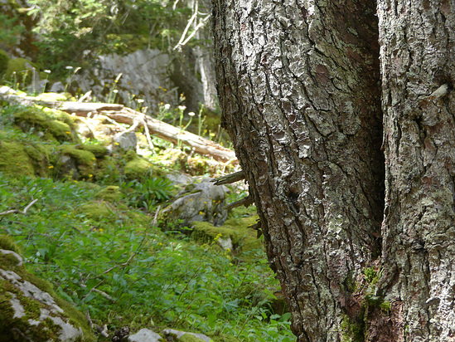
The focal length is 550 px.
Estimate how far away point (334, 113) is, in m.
1.930
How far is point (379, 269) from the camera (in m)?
1.888
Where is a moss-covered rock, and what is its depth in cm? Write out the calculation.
Position in the image: (47, 124)
Opposite edges: (14, 114), (78, 137)
Apparent size = sqrt((78 - 14)^2 + (137 - 114)^2) = 68 px
Actual size: about 57.5 cm
Depth = focal length * actual size / apparent size = 550 * 57.5 / 68 = 465.1 cm
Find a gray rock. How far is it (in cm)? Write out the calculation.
Position in the image: (196, 206)
Opposite edges: (162, 219), (227, 189)
Apparent size = sqrt((227 - 162)^2 + (219 - 189)^2) = 72 px
Actual size: about 54.3 cm
Depth = focal length * actual size / apparent size = 550 * 54.3 / 72 = 414.8 cm
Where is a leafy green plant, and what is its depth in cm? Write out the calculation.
Position in the image: (148, 192)
Opposite edges: (123, 190), (173, 189)
Apparent size = sqrt((173 - 123)^2 + (190 - 189)^2) = 50 px
Actual size: about 39.3 cm
Depth = focal length * actual size / apparent size = 550 * 39.3 / 50 = 432.3 cm
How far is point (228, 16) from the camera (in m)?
1.980
